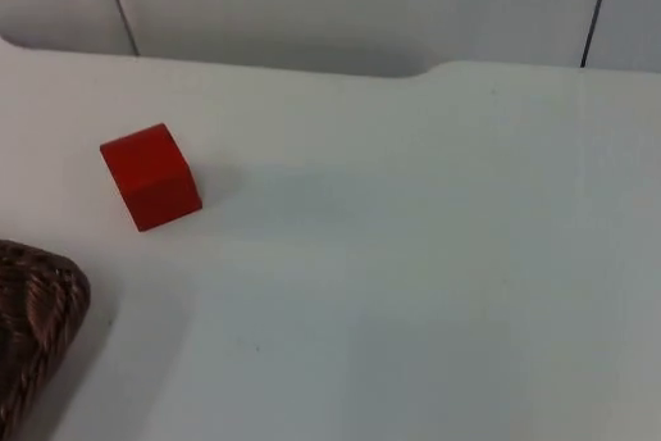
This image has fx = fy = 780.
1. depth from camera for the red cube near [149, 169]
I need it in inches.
roughly 21.4 inches
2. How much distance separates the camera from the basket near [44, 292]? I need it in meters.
roughly 0.481 meters
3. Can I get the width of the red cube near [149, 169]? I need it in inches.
roughly 1.9 inches
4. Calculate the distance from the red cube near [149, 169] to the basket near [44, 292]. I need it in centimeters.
roughly 11.5 centimeters
